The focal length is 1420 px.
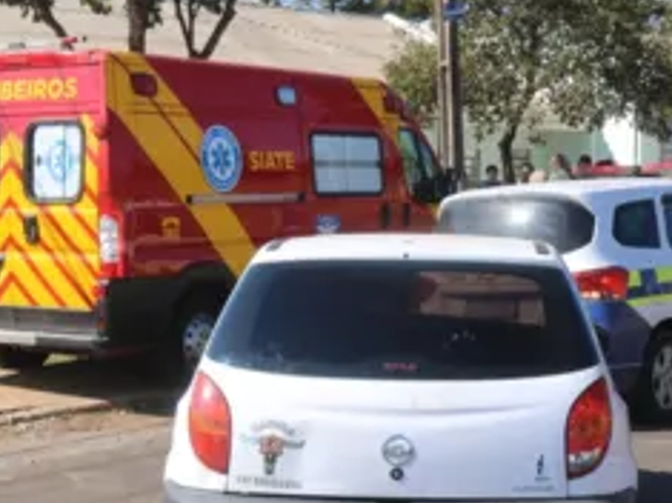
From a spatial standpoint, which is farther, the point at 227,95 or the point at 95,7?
the point at 95,7

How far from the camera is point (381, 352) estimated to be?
508cm

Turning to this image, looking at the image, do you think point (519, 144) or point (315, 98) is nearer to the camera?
point (315, 98)

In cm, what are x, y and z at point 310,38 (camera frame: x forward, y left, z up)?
(3344, 57, 498)

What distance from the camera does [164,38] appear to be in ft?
98.4

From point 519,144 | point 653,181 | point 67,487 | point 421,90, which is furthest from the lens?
point 519,144

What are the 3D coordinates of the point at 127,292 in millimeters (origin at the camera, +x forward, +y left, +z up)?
(10920, 1574, -318)

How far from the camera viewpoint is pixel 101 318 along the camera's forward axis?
1081 cm

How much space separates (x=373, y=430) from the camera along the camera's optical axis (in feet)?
15.5

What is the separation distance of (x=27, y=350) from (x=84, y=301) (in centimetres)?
211

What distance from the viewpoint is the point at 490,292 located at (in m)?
5.28

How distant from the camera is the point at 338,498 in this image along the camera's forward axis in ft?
15.4

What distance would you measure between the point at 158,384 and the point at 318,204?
2176 mm

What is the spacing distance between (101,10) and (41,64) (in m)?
9.54

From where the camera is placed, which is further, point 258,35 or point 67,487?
point 258,35

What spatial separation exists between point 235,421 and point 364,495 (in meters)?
0.52

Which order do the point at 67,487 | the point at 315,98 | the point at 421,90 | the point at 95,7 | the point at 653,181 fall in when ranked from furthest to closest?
the point at 421,90 > the point at 95,7 > the point at 315,98 > the point at 653,181 > the point at 67,487

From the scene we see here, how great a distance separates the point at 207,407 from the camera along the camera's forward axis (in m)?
4.96

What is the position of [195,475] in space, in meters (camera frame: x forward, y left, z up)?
(4.91, 0.48, -0.77)

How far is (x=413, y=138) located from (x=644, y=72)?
8.47 m

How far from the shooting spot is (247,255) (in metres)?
12.0

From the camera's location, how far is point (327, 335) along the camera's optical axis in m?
5.17

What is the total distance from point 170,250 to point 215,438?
6482mm
